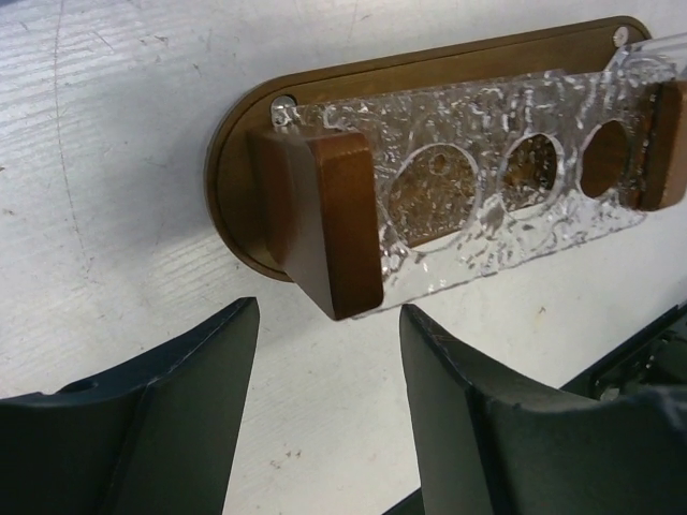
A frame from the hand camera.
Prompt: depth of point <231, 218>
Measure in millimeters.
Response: 190mm

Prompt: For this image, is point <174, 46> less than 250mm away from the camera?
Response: Yes

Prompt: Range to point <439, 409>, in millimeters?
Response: 87mm

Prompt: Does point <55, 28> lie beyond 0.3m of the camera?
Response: No

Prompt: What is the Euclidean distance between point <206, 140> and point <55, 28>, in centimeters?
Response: 6.9cm

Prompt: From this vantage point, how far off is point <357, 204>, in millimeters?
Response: 128mm

